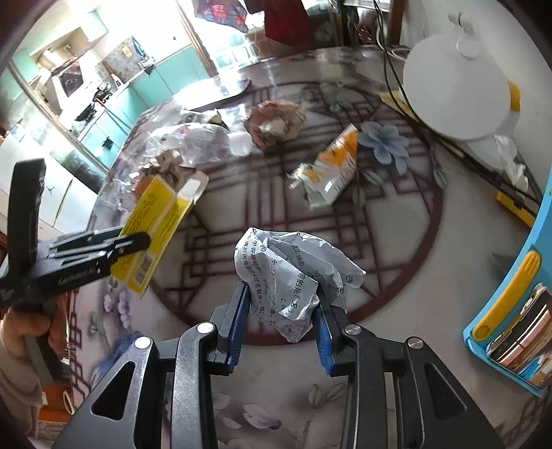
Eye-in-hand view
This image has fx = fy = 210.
### camera to the spot at pixel <331, 180> distance pls
Tell me briefly.
About 18.2 centimetres from the camera.

### Out of the counter at <397, 311> and the flattened orange-and-white packet at <331, 173>, which is closer in? Tell me briefly.
Should be the counter.

### Along the viewing direction, how far away is the paper ball at <293, 276>? Tell me briefly.
About 9.7 centimetres.

### The glossy patterned desk at <397, 276> or the spot at pixel <164, 285>: which one is farther away from the camera? Tell me briefly.
The spot at pixel <164, 285>, I'd say.

### Tell me the distance between the camera and the spot at pixel <218, 76>. Tell me briefly.
47.0 centimetres, roughly.

### Which one's nearer, the spot at pixel <381, 265> or the spot at pixel <408, 133>? Tell me briefly.
Going with the spot at pixel <381, 265>.

### Quick one: how much further out is the spot at pixel <404, 145> than the spot at pixel <432, 233>? Tell me briefly.
Around 4.9 centimetres, I think.

